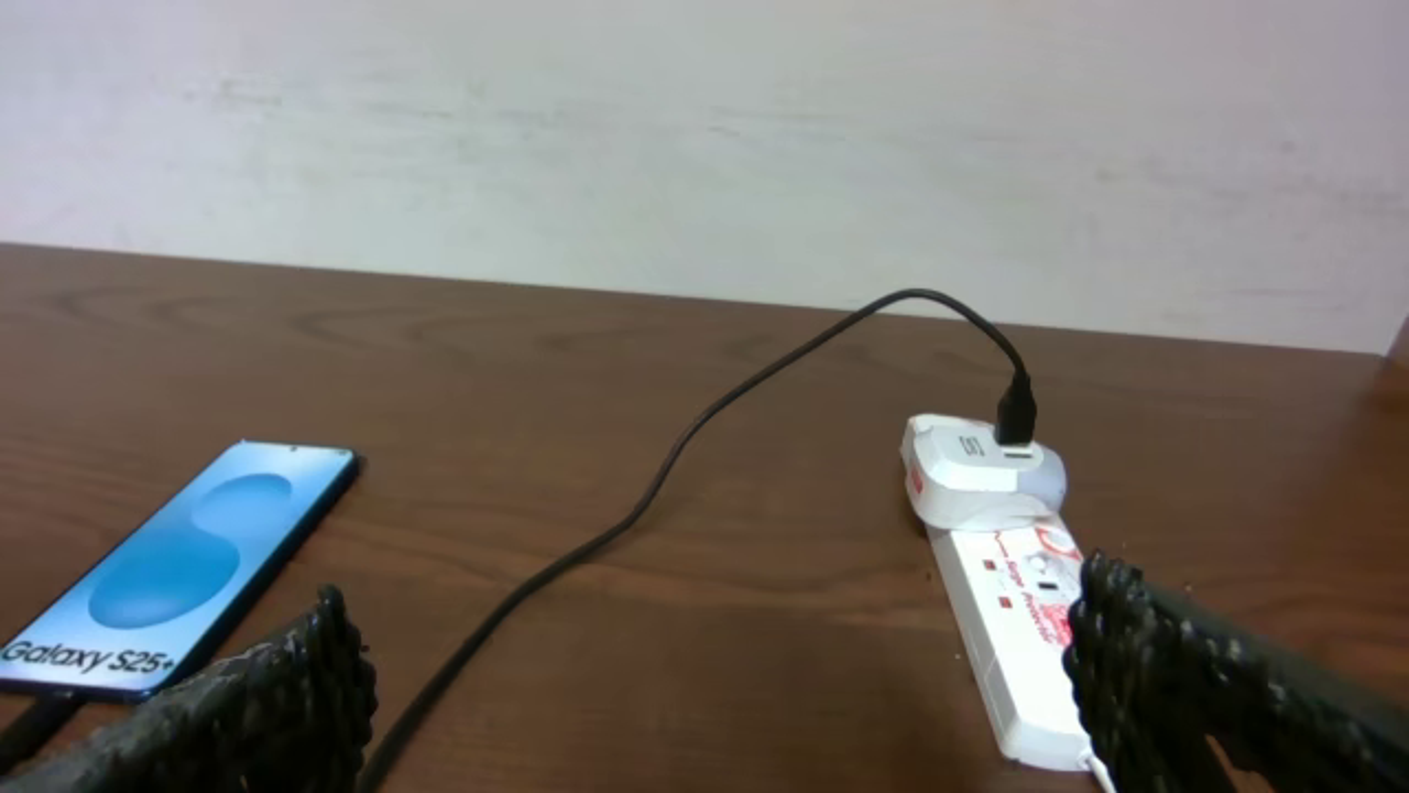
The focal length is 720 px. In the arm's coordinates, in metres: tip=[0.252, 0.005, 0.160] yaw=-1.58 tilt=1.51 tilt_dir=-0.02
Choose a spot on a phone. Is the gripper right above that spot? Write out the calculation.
Phone: at (135, 626)
Going straight down, the gripper lands: below the picture
Error right in the picture ≈ -0.219 m
Error up in the picture ≈ 0.140 m
Picture right, in the arm's axes = (cos(yaw), sin(yaw)) = (cos(-1.58), sin(-1.58)) = (-0.009, -1.000)
Picture up, in the arm's axes = (-sin(yaw), cos(yaw)) = (1.000, -0.009)
Move = error right · picture right + error up · picture up = -0.219 · (-0.009, -1.000) + 0.140 · (1.000, -0.009) = (0.142, 0.218) m
New position = tip + move = (0.252, 0.005) + (0.142, 0.218) = (0.394, 0.223) m
Length of the move = √(0.142² + 0.218²) = 0.260 m
Lined up (within 0.02 m)? 0.260 ≥ 0.02, so no
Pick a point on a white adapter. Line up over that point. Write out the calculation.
White adapter: at (985, 487)
Going straight down, the gripper lands: below the picture
Error right in the picture ≈ 0.138 m
Error up in the picture ≈ 0.201 m
Picture right, in the arm's axes = (cos(yaw), sin(yaw)) = (cos(-1.58), sin(-1.58)) = (-0.009, -1.000)
Picture up, in the arm's axes = (-sin(yaw), cos(yaw)) = (1.000, -0.009)
Move = error right · picture right + error up · picture up = 0.138 · (-0.009, -1.000) + 0.201 · (1.000, -0.009) = (0.200, -0.140) m
New position = tip + move = (0.252, 0.005) + (0.200, -0.140) = (0.452, -0.135) m
Length of the move = √(0.200² + (-0.140)²) = 0.244 m
Already lined up (within 0.02 m)? 0.244 ≥ 0.02, so no
